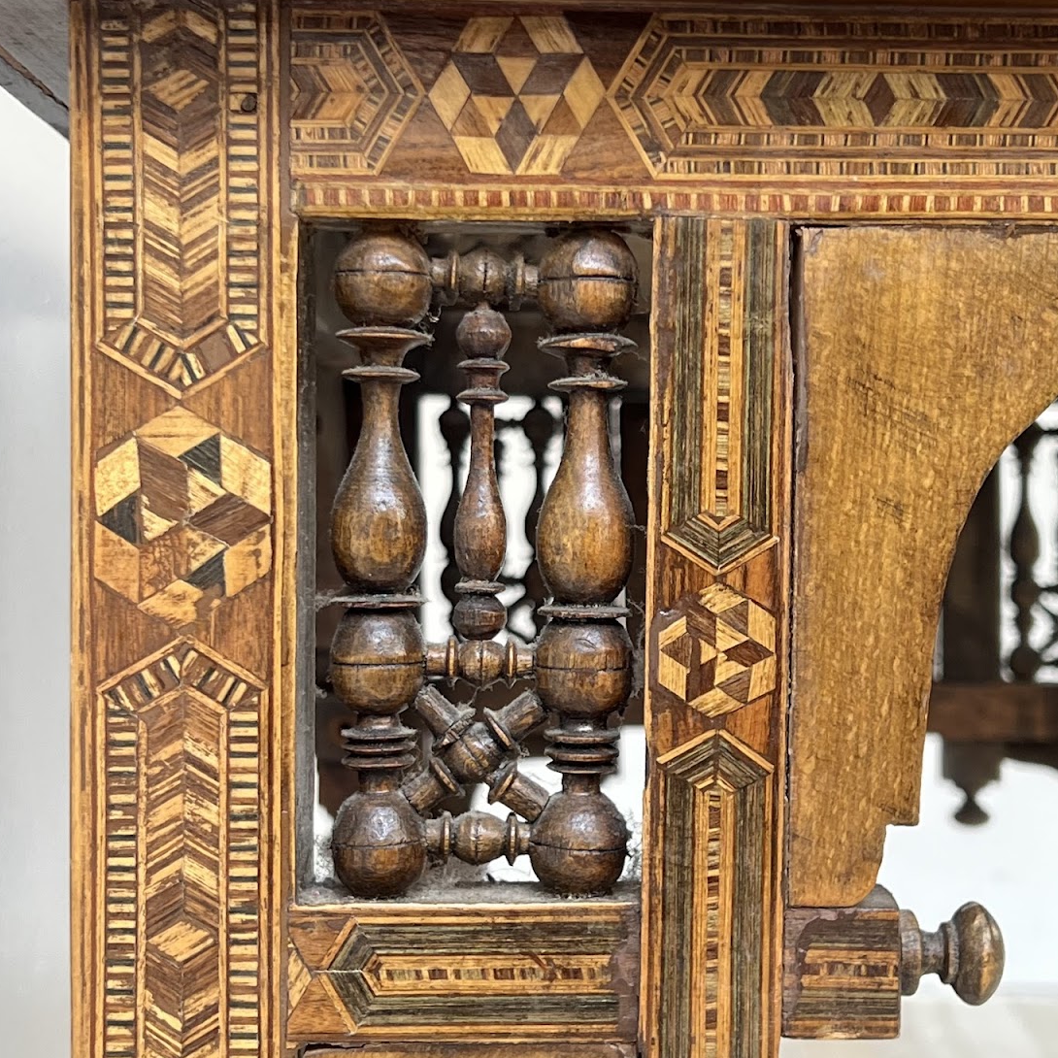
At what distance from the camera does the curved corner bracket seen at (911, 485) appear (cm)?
33.9

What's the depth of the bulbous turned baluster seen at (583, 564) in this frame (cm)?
34.1

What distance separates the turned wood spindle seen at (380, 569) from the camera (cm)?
34.1

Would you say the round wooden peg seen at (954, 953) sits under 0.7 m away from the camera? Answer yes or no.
Yes.

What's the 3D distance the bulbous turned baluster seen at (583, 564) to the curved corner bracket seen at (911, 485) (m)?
0.056

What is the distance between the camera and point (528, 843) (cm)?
34.8

